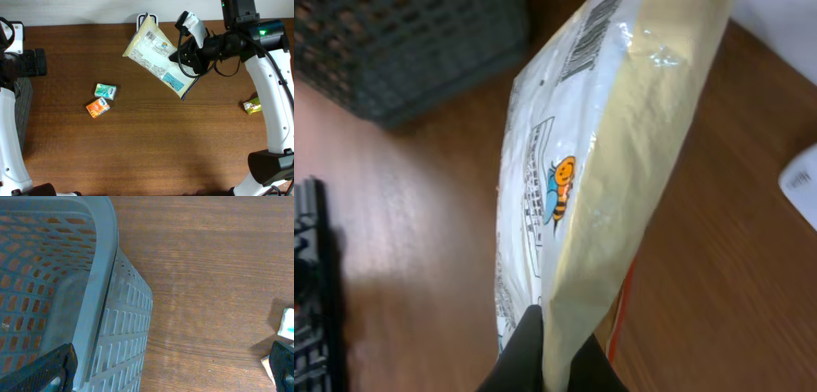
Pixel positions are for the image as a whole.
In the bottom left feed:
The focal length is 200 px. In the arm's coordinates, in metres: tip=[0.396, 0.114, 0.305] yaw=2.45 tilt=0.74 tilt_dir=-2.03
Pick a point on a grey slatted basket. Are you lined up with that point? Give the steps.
Grey slatted basket: at (101, 264)
Spot straight below the gripper: (206, 339)
Offset right in the image ≈ -0.064 m
Offset up in the image ≈ 0.060 m
Image right, in the arm's axes = (cos(yaw), sin(yaw)) = (cos(2.45), sin(2.45)) = (-0.770, 0.638)
Image up, in the arm's axes = (-sin(yaw), cos(yaw)) = (-0.638, -0.770)
Move = offset right × image right + offset up × image up = -0.064 × (-0.770, 0.638) + 0.060 × (-0.638, -0.770) = (0.011, -0.087) m
Target = tip + move = (0.396, 0.114) + (0.011, -0.087) = (0.407, 0.027) m
Length of the move = √(0.011² + (-0.087)²) = 0.088 m
Lined up (within 0.02 m)? 0.088 ≥ 0.02, so no
